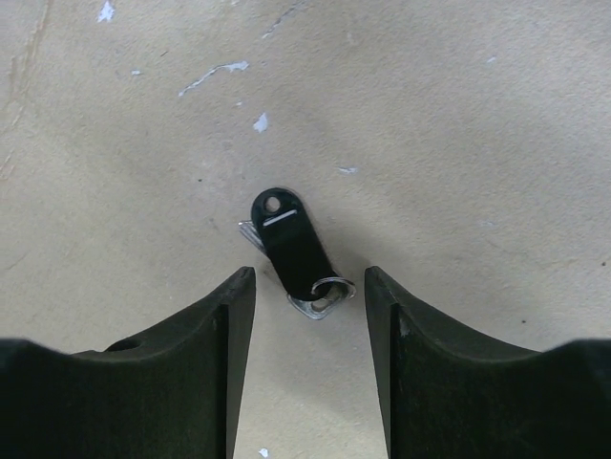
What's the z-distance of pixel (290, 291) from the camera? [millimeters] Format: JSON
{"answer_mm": 156}
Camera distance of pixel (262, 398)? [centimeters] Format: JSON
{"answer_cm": 18.3}
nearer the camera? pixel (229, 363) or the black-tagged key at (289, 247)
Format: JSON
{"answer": "pixel (229, 363)"}
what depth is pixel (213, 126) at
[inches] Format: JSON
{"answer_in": 5.7}
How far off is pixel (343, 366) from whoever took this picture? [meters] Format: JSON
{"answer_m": 0.169}
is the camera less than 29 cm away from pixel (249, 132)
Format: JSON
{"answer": true}
